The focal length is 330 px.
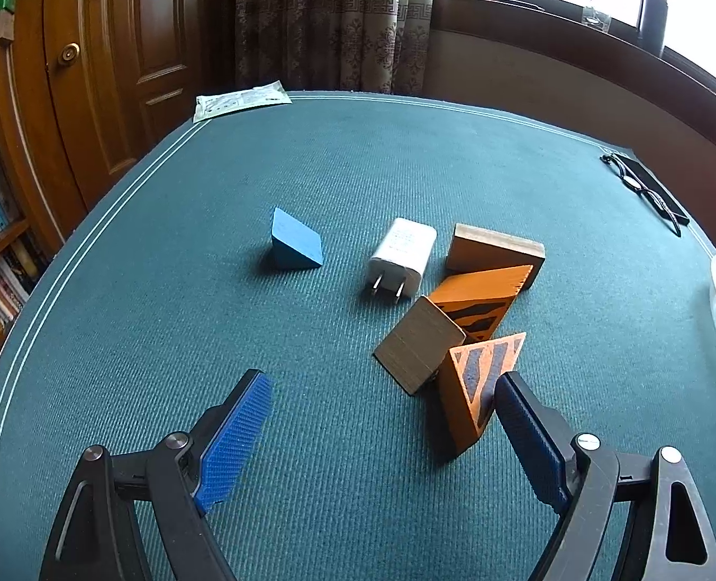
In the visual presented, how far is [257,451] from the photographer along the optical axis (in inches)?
4.94

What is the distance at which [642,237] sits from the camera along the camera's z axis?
0.797ft

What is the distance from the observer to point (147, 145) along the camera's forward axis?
84.8cm

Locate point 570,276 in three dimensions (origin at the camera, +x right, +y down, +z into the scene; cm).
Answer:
(15.3, -1.0, 20.0)

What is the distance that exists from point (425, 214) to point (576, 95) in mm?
661

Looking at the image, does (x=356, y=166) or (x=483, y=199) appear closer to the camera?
(x=483, y=199)

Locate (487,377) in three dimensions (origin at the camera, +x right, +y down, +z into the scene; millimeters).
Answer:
(51, 35, 120)

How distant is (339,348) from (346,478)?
6.5cm

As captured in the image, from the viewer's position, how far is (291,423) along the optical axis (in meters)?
0.135

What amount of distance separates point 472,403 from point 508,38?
33.19 inches

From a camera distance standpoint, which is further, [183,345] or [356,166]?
[356,166]

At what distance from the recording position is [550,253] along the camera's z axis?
8.47 inches

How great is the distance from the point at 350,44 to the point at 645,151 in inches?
31.09

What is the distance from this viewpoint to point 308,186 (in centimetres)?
25.7

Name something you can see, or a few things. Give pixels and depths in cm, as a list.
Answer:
- green table [327, 179]: 26.6 cm
- tan block [419, 344]: 14.6 cm
- blue wedge [295, 243]: 18.8 cm
- brown block [494, 250]: 18.0 cm
- white charger [404, 256]: 17.5 cm
- paper packet [239, 100]: 40.6 cm

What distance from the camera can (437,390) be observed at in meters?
0.145

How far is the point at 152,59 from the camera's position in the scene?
674 mm
